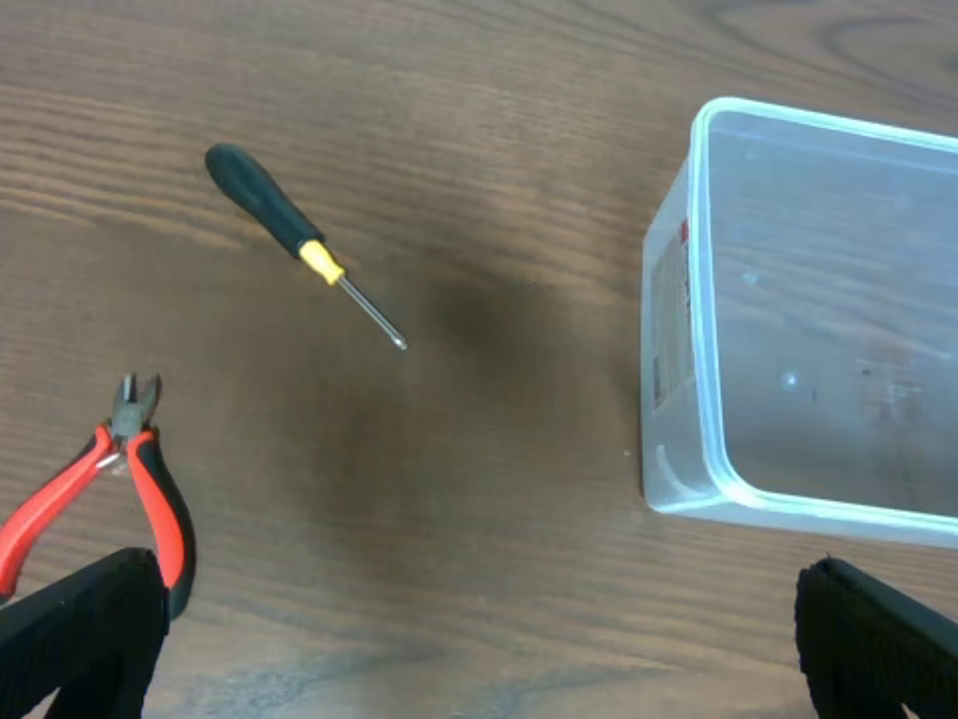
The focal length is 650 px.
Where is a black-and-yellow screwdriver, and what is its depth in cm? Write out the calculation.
Pixel: (242, 176)
Edges: (211, 147), (406, 342)
Span in pixels = sqrt((406 - 211)^2 + (342 - 147)^2) = 276 px
True span: about 15.2 cm
Distance = focal length * true span / span in pixels = 650 * 15.2 / 276 = 35.8 cm
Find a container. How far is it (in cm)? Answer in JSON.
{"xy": [881, 260], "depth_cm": 39.3}
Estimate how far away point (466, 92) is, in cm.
40.0
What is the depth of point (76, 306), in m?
0.315
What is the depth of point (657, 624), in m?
0.298
